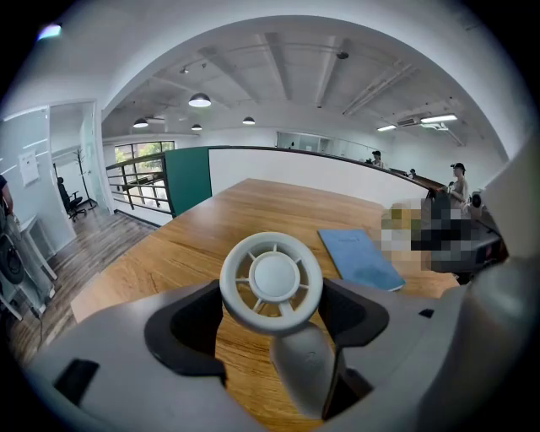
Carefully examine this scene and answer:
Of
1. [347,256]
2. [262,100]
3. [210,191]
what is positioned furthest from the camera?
[262,100]

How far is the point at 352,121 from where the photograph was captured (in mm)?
4290

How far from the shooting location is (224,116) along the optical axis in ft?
17.13

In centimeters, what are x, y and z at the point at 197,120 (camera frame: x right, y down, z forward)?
(-380.7, -508.7, 520.9)

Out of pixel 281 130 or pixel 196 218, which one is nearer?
pixel 196 218

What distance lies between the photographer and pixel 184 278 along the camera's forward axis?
185 mm

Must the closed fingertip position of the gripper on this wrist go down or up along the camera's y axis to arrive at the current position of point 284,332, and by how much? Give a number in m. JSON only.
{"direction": "down", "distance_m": 0.025}

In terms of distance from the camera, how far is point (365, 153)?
478.4 cm

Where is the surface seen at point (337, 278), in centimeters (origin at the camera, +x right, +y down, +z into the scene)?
(13.4, 12.2, 21.9)

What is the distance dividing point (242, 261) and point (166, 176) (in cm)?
161.1

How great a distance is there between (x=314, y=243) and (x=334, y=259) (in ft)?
0.22

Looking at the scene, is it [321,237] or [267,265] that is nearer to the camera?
[267,265]

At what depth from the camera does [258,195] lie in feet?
1.96

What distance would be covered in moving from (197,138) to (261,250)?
8390mm

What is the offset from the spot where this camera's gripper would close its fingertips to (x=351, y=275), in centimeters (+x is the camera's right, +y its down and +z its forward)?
(15.7, 6.5, 10.5)

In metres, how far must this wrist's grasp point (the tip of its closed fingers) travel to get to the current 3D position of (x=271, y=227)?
0.25

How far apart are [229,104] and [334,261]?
747.3 cm

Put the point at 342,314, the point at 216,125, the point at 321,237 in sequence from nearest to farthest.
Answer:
the point at 342,314 < the point at 321,237 < the point at 216,125

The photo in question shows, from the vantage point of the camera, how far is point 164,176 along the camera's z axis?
1162 mm

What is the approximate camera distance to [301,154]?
775mm

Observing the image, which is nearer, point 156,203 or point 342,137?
point 156,203

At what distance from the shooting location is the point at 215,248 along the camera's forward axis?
263 millimetres

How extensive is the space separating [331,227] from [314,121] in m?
6.35

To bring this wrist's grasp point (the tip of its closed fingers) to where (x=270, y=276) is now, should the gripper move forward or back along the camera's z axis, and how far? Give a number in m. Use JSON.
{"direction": "back", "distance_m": 0.019}

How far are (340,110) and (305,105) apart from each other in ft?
5.24

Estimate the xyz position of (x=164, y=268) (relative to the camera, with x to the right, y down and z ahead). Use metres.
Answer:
(-0.202, 0.100, 0.192)

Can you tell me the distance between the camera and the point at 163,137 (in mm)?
4168
